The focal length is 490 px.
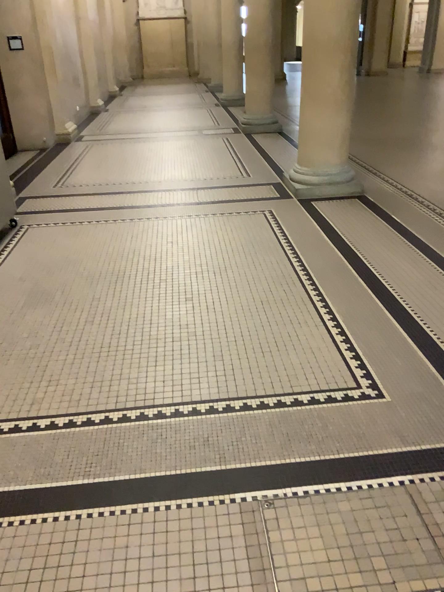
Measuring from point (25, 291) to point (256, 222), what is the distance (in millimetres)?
2091

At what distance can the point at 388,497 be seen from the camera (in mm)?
1771

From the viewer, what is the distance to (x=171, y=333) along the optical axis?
9.34ft

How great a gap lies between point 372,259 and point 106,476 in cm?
253

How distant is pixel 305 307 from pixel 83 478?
5.50 feet

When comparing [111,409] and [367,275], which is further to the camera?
[367,275]

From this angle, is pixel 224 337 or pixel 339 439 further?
pixel 224 337

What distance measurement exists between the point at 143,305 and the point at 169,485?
1486 mm

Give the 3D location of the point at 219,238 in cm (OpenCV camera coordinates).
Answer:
(-1, -43, 415)

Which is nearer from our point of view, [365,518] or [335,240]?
[365,518]

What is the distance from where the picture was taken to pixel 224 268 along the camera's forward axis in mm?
3611

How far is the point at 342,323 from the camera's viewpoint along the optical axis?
2.85 metres

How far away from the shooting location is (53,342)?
2.81m

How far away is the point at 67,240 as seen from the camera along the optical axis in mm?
4266

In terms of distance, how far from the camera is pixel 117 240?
4.21 meters

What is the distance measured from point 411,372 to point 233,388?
2.90ft

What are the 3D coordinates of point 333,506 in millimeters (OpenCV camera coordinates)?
(398, 771, 1743)

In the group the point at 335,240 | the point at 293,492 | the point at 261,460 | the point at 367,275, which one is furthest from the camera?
the point at 335,240

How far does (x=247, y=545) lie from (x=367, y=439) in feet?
2.27

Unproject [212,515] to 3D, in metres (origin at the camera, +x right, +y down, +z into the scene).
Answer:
(-0.03, 0.80, 1.73)

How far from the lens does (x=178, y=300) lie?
319cm

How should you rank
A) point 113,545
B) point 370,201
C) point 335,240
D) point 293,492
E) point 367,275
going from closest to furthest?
point 113,545 < point 293,492 < point 367,275 < point 335,240 < point 370,201

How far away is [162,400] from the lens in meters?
2.31
